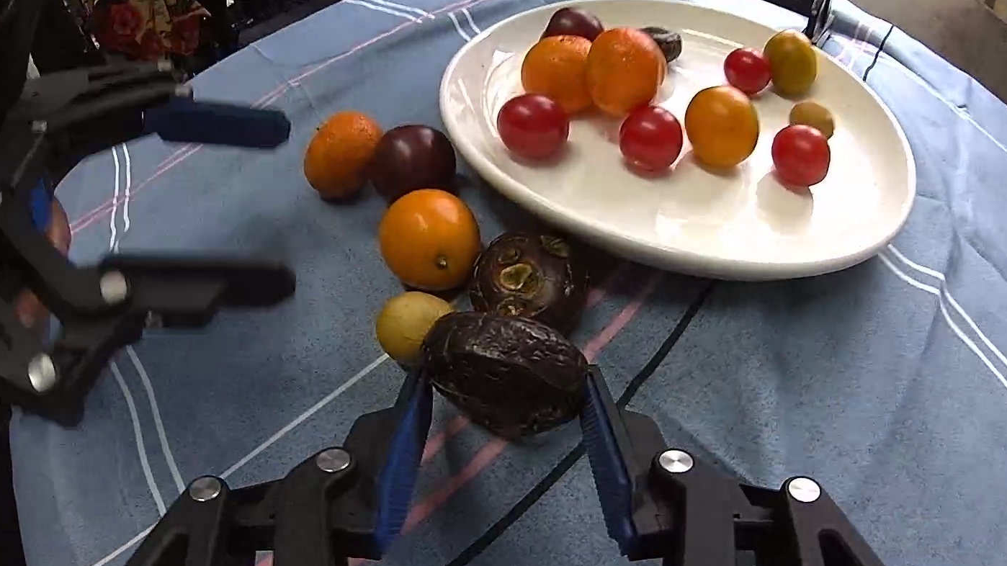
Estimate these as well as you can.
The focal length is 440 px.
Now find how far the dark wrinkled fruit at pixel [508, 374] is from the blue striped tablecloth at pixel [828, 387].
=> 11.7 centimeters.
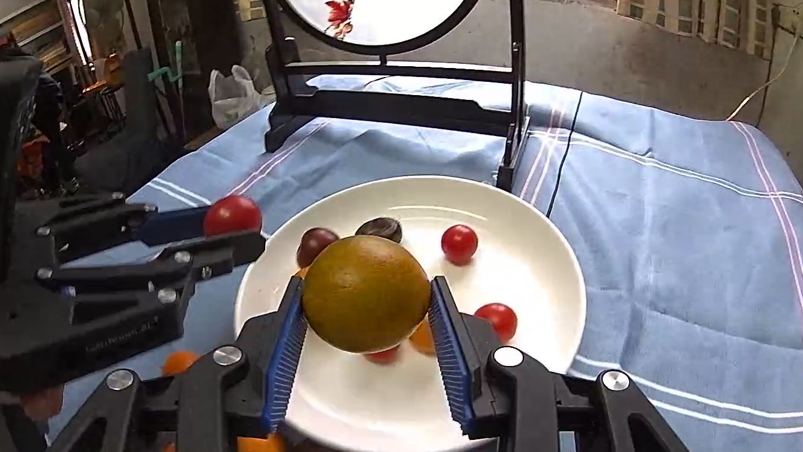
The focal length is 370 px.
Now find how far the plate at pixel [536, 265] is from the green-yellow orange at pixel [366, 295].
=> 21.7 centimeters.
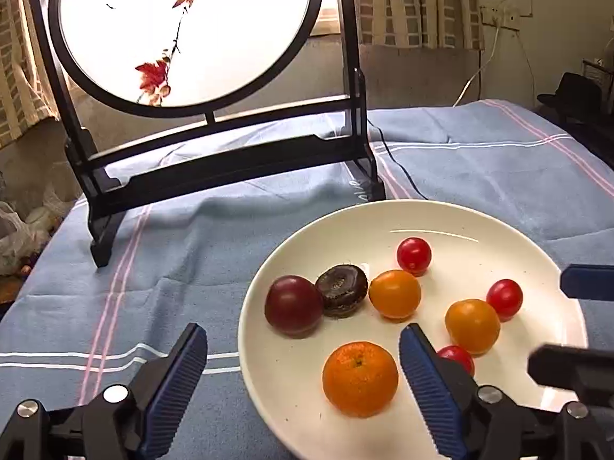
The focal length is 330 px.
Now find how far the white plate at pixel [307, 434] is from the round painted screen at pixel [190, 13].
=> 38.3 centimeters.
